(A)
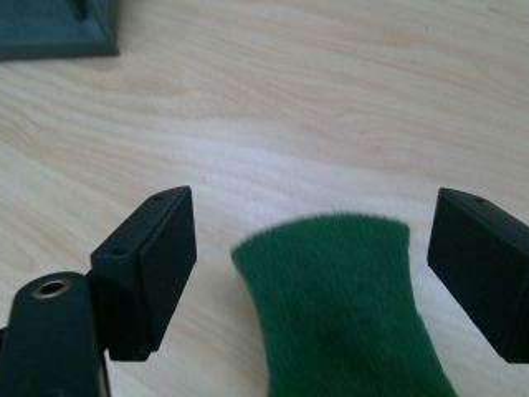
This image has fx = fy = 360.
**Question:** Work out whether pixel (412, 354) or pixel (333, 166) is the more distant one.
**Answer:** That's pixel (333, 166).

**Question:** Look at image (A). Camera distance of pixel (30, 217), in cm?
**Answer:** It's roughly 19.4 centimeters from the lens.

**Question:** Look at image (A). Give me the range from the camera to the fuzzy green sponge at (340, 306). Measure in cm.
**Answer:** It's about 13.4 centimeters away.

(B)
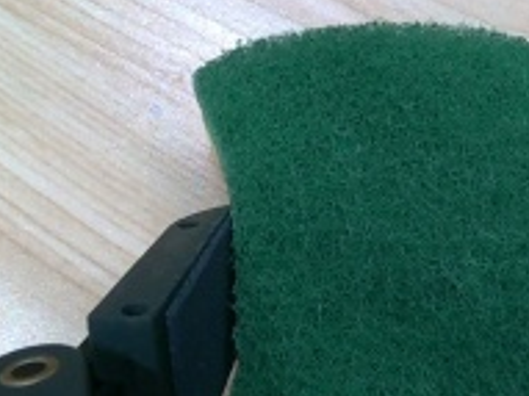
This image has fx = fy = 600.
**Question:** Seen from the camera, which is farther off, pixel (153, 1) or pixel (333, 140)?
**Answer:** Pixel (153, 1), it's more distant.

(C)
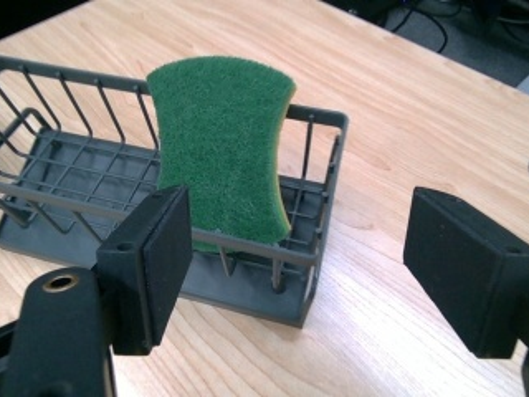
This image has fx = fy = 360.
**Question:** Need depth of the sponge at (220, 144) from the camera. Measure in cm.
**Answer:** 18.3 centimeters.

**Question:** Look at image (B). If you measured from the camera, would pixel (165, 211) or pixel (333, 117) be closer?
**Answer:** Pixel (333, 117) is closer.

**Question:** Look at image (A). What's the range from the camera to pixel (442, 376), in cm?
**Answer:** Depth: 12.7 centimeters.

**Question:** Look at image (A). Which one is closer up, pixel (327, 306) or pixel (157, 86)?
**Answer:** Pixel (327, 306) is nearer.

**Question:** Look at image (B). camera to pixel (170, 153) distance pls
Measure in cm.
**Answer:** Roughly 13.1 centimeters from the viewpoint.

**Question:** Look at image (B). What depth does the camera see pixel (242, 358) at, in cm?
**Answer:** It's 8.6 centimeters away.

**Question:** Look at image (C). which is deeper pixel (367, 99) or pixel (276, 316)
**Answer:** pixel (367, 99)

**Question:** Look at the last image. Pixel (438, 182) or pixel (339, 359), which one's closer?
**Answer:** Pixel (339, 359) sits closer.

